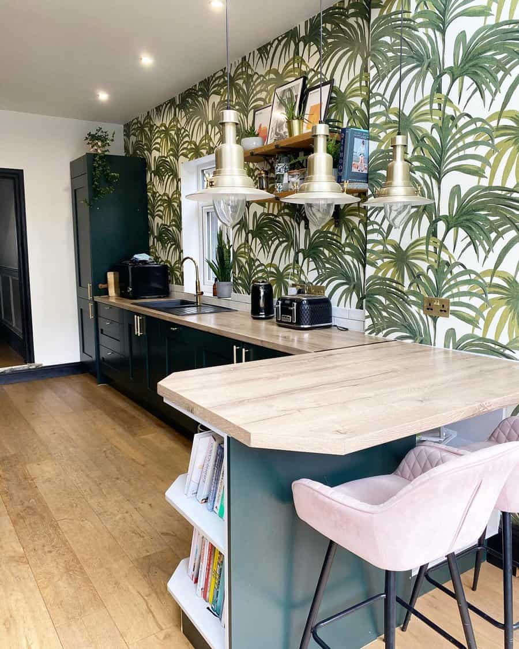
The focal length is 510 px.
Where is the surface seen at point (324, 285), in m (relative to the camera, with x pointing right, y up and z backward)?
(0.39, 0.24, -3.10)

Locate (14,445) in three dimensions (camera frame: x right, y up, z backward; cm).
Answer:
(-167, -82, -348)

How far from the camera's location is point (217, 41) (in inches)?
130

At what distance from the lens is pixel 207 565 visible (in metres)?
1.59

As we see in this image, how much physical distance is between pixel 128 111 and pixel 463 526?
15.9 ft

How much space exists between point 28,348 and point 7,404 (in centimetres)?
93

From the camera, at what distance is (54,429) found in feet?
12.4

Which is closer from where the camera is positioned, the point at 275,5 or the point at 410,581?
the point at 410,581

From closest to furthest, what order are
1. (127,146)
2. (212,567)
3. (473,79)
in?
(212,567) → (473,79) → (127,146)

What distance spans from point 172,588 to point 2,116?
15.5ft

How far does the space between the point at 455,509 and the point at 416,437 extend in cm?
94

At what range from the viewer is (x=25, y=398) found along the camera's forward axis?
4.56 m

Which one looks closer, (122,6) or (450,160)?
(450,160)

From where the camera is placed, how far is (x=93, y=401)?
447 cm

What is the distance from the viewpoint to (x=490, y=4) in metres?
1.98

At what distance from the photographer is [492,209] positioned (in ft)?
6.72

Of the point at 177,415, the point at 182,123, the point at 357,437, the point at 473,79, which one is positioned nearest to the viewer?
the point at 357,437

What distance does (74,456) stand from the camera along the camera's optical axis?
3281 mm

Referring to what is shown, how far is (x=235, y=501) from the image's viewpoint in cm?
136

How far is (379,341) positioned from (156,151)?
11.0 feet

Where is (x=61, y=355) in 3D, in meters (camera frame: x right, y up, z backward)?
(-2.07, -0.33, -5.36)

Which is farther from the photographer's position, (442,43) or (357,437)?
(442,43)

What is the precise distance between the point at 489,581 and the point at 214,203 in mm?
1825
